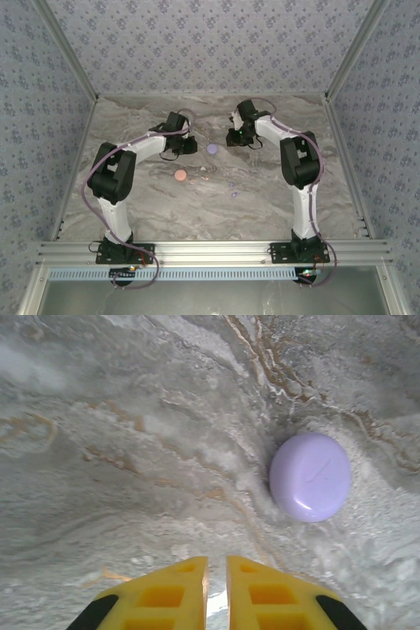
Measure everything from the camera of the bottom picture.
gripper aperture needed for the case at (310, 476)? I need it in millimetres. Roughly is fine. Answer in JSON.
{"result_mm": 46}
Could you estimate how far the case at (310, 476) is from the camera? I need it in millimetres. Roughly is fine. Answer in JSON.
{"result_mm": 131}
